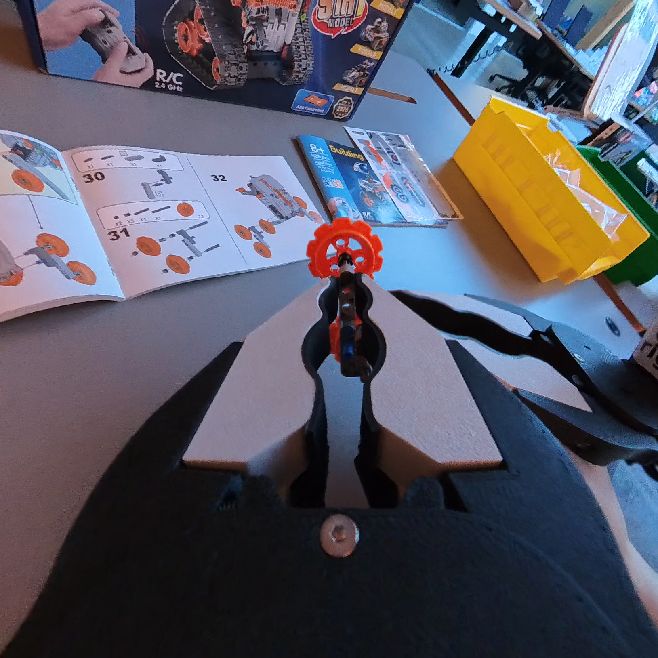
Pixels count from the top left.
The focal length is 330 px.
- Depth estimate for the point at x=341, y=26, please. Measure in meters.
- About 0.305 meters.
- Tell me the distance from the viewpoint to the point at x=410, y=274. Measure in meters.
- About 0.341 meters.
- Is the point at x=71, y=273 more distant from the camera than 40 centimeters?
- No.
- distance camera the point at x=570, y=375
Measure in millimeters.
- About 155 millimeters.
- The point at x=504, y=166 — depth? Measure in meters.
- About 0.457 meters.
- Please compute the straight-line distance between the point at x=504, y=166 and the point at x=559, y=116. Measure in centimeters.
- About 101.7 centimeters.
